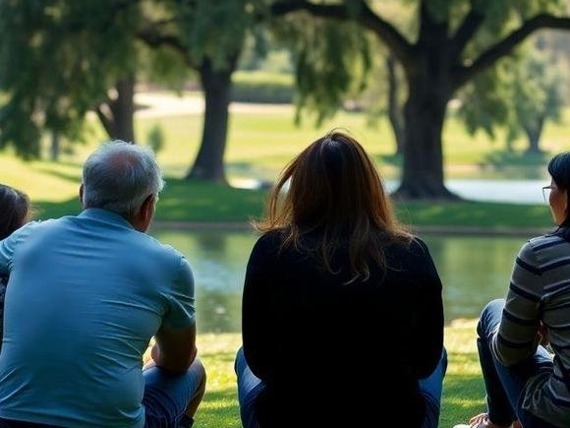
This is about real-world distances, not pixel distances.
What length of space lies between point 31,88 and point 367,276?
189 feet

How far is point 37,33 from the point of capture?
67387 millimetres

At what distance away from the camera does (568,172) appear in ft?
34.6

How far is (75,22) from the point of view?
6620 centimetres

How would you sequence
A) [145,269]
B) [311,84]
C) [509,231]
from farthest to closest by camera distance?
[311,84] → [509,231] → [145,269]

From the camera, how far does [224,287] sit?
1601 inches

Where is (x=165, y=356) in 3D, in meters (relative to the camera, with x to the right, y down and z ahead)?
(-0.43, 0.51, 11.42)

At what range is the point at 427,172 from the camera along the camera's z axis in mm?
71327

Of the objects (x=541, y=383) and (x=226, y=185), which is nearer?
(x=541, y=383)

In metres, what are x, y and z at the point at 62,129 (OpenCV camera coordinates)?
(-4.85, -1.84, 69.15)

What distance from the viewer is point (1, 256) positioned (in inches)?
435

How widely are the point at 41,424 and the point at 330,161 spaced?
54.8 inches

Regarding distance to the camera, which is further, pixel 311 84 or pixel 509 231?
pixel 311 84

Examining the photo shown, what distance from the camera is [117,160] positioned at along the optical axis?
10.8 meters

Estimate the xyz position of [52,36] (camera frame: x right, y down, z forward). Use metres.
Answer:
(-4.86, -3.70, 66.45)

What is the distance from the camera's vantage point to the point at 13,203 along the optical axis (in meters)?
11.5

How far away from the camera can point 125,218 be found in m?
10.9

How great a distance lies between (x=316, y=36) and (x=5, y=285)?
63215mm

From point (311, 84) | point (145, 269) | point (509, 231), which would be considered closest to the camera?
point (145, 269)

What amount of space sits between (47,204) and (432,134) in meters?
8.71

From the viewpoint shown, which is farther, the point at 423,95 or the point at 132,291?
the point at 423,95

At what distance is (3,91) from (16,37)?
1.83 meters

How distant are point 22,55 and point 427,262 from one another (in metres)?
57.0
